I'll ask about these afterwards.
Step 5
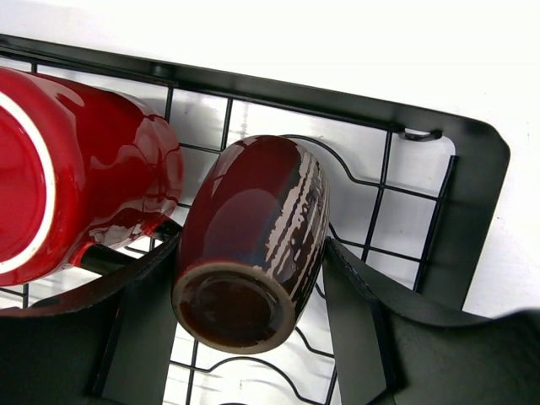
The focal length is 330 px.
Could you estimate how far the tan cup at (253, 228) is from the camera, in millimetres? around 109 millimetres
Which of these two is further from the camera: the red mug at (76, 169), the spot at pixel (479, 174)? the spot at pixel (479, 174)
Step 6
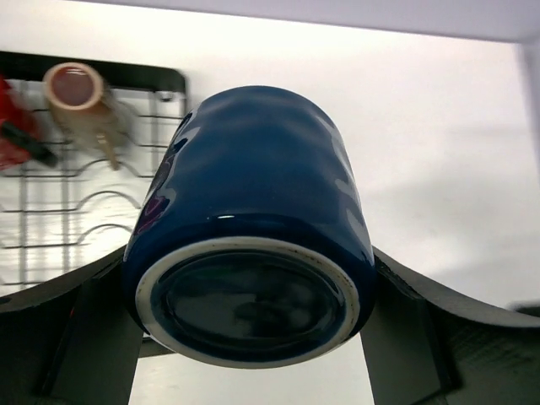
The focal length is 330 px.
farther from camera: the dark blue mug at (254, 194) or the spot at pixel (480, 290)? the spot at pixel (480, 290)
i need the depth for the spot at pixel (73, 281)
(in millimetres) around 90 millimetres
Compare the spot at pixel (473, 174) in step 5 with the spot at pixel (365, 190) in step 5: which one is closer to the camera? the spot at pixel (473, 174) in step 5
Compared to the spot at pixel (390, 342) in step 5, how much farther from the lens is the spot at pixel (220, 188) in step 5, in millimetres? around 58 millimetres
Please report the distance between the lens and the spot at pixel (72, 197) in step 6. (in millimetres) around 347 millimetres
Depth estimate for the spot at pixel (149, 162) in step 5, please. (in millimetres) around 158 millimetres
